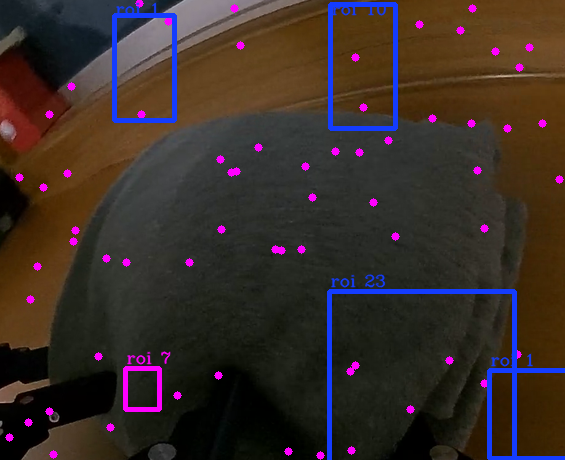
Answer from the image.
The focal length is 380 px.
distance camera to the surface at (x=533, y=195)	200 millimeters.
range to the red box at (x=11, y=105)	551 millimeters.
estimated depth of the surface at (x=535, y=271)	170 millimeters.
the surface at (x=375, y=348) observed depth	106 millimeters.
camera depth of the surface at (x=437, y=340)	104 millimeters.
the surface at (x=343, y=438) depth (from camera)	97 millimeters.
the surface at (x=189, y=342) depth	123 millimeters.
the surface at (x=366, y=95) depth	310 millimeters.
